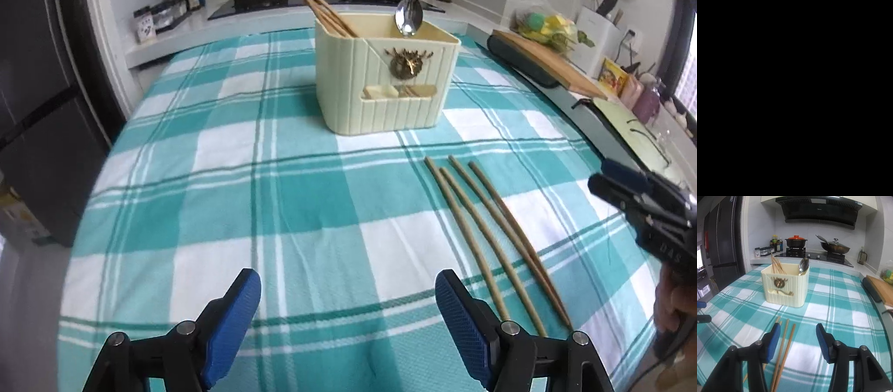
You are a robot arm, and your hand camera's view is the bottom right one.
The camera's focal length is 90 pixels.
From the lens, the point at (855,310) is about 31 centimeters away.
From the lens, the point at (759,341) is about 7 centimeters away.
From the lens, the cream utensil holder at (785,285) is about 29 centimeters away.
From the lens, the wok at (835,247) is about 70 centimeters away.
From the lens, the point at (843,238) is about 90 centimeters away.
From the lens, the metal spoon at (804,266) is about 34 centimeters away.
